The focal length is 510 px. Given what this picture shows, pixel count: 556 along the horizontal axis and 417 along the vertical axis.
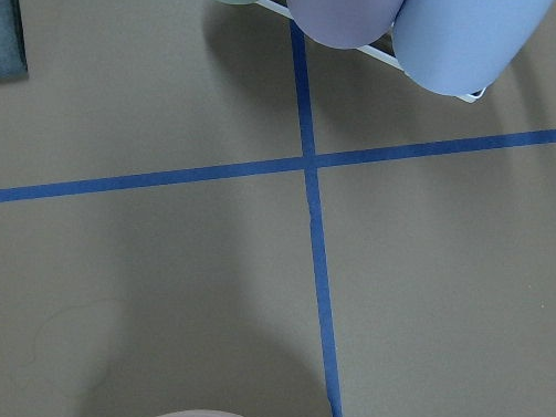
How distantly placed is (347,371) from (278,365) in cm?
5.3

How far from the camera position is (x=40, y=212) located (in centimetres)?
40.9

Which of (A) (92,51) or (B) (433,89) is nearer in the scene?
(B) (433,89)

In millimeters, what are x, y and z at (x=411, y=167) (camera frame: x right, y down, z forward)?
(103, -32, 391)

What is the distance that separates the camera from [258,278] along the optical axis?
39.7 centimetres

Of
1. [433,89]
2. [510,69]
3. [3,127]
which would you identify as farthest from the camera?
[3,127]

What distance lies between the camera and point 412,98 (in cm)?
39.2

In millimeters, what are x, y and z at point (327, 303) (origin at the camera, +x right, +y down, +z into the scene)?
(38, 73, 393)

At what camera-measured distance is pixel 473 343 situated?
1.262 feet

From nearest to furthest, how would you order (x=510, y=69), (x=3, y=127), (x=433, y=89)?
(x=433, y=89), (x=510, y=69), (x=3, y=127)

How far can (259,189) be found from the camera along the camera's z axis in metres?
0.398

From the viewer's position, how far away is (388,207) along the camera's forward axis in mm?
391

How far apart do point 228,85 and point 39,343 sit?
0.821 feet

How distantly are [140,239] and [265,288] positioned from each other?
0.344 feet

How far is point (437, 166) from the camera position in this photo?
0.389m

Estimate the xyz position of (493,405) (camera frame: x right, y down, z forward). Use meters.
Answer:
(0.163, 0.148, 0.383)

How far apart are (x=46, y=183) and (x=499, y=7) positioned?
0.343 meters

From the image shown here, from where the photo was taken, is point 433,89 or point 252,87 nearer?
point 433,89

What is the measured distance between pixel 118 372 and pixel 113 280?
0.071m

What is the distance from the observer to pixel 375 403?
15.30 inches

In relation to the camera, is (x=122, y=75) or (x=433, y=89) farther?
(x=122, y=75)

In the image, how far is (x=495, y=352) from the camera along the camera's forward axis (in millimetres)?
383

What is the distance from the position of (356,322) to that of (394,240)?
69 millimetres
